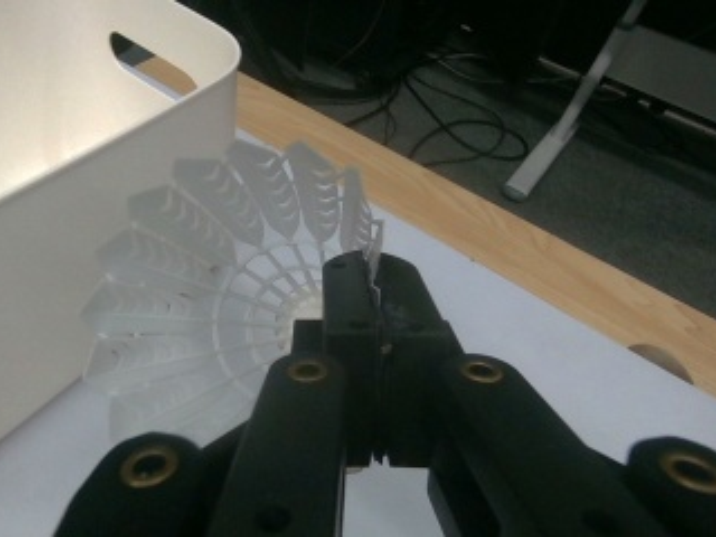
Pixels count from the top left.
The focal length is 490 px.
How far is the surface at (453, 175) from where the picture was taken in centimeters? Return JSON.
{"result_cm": 145.2}
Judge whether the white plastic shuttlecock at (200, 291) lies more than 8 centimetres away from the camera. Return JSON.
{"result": true}
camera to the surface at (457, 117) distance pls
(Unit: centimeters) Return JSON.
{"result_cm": 164.5}
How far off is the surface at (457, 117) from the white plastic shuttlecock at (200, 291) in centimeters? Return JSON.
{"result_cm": 162.2}
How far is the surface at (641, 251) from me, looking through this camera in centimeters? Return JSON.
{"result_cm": 138.4}
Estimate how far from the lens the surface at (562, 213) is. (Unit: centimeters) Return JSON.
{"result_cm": 142.5}
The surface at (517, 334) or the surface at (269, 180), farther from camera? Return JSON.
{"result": "surface at (517, 334)"}
